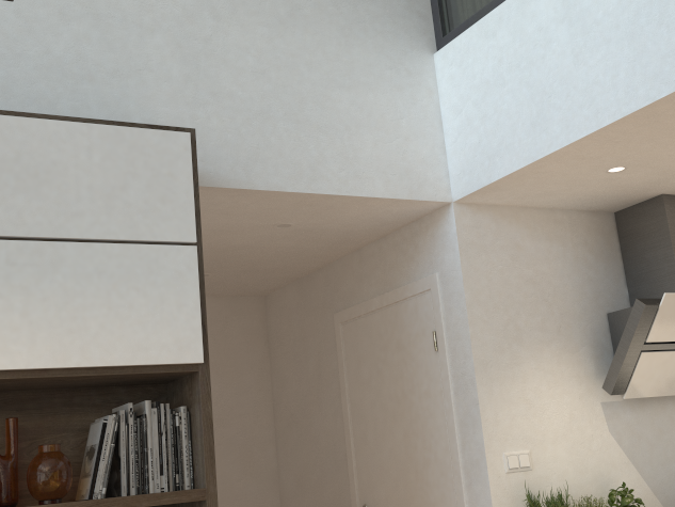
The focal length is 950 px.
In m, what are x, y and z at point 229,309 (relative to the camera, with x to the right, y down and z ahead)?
(-0.64, 0.33, 5.66)

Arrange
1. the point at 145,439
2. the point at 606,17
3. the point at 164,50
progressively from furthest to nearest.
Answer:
the point at 164,50
the point at 606,17
the point at 145,439

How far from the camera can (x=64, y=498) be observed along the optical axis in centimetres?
304

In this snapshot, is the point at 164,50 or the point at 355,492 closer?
the point at 164,50

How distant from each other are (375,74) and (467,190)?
641 millimetres

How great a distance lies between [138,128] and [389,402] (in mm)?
2005

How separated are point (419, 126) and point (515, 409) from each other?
1.28m

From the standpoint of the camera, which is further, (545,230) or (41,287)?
(545,230)

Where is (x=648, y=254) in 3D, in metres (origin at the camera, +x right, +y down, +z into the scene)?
(1.45, 0.00, 4.36)

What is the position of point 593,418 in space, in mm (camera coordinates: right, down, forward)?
(1131, 730, 4175)

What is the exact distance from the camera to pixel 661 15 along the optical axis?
308 cm

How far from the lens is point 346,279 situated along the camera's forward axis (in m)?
4.91

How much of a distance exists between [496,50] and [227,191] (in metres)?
1.25

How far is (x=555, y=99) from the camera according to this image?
11.6 ft

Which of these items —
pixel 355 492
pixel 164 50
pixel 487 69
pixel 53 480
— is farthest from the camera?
pixel 355 492

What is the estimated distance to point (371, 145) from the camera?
3960mm

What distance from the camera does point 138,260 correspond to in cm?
299

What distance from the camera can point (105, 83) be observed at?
3.46 metres

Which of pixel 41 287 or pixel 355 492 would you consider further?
pixel 355 492

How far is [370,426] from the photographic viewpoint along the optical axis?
4.65 meters

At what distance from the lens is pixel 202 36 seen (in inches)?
146

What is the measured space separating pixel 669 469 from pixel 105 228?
2824 mm

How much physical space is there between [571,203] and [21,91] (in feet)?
7.91
